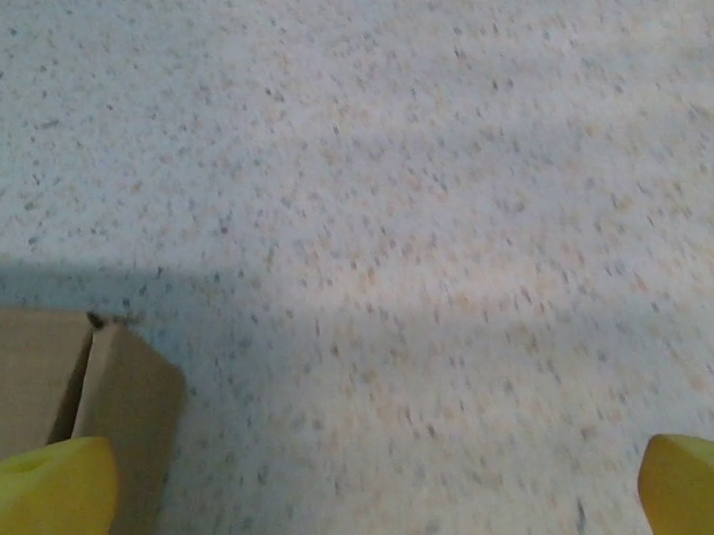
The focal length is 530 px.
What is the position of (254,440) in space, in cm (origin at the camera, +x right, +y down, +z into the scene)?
(-3.1, 5.3, 16.2)

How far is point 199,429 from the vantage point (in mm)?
165

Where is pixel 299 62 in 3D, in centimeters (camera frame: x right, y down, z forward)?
(-2.6, -9.4, 24.2)

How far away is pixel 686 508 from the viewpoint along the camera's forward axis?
80 millimetres

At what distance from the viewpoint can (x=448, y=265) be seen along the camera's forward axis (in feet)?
0.612

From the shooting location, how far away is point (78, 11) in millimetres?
271

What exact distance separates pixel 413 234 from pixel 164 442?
0.353ft

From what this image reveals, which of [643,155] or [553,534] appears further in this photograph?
[643,155]

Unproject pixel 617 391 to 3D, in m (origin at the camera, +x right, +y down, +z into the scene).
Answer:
(0.081, 0.039, 0.161)

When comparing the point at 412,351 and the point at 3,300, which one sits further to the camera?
the point at 3,300

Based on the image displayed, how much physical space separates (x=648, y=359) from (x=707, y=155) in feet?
0.308

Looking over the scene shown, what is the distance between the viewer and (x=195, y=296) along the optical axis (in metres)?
0.187

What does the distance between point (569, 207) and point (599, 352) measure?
0.057 m

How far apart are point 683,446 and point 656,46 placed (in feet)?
0.708

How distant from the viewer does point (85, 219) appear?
0.678 feet

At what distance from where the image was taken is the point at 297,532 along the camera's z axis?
149mm

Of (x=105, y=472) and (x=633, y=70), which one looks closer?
(x=105, y=472)

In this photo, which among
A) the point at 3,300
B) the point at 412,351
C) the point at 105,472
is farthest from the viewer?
the point at 3,300

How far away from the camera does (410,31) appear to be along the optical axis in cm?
24.7

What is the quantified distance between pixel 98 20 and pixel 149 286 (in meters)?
0.161

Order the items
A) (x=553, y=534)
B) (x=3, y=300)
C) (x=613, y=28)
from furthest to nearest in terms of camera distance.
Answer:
(x=613, y=28)
(x=3, y=300)
(x=553, y=534)

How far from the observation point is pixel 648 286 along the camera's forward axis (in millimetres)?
177

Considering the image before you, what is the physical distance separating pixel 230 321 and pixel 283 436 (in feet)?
0.143
